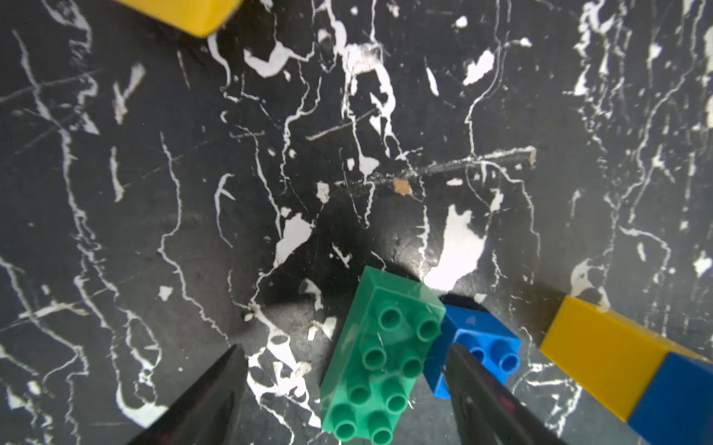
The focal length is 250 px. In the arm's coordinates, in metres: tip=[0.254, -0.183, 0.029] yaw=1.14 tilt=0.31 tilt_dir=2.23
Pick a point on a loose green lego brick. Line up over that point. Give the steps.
Loose green lego brick: pixel (381, 358)
Where the gripper would land: (348, 356)
Gap right in the image: about 0.013 m
Gap up in the image: about 0.001 m
Image right, in the arm's axes = (cos(yaw), sin(yaw)) = (cos(1.14), sin(1.14)) = (0.418, 0.909)
Image up, in the arm's axes = (-sin(yaw), cos(yaw)) = (-0.909, 0.418)
Move = gap right * image right + gap up * image up = 0.013 * (0.418, 0.909) + 0.001 * (-0.909, 0.418) = (0.005, 0.012) m
Target = tip + move = (0.254, -0.183) + (0.005, 0.012) = (0.259, -0.171) m
Distance to move = sqrt(0.005^2 + 0.012^2) = 0.013 m
Lined up before the move (within 0.02 m)? 0.013 < 0.02, so yes
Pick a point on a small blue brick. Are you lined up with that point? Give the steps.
Small blue brick: pixel (485, 347)
Where the gripper would land: (348, 356)
Gap right in the image: about 0.058 m
Gap up in the image: about -0.001 m
Image right, in the arm's axes = (cos(yaw), sin(yaw)) = (cos(1.14), sin(1.14)) = (0.418, 0.909)
Image up, in the arm's axes = (-sin(yaw), cos(yaw)) = (-0.909, 0.418)
Move = gap right * image right + gap up * image up = 0.058 * (0.418, 0.909) + (-0.001) * (-0.909, 0.418) = (0.025, 0.052) m
Target = tip + move = (0.254, -0.183) + (0.025, 0.052) = (0.279, -0.131) m
Distance to move = sqrt(0.025^2 + 0.052^2) = 0.058 m
Lined up (within 0.02 m)? 0.058 >= 0.02, so no
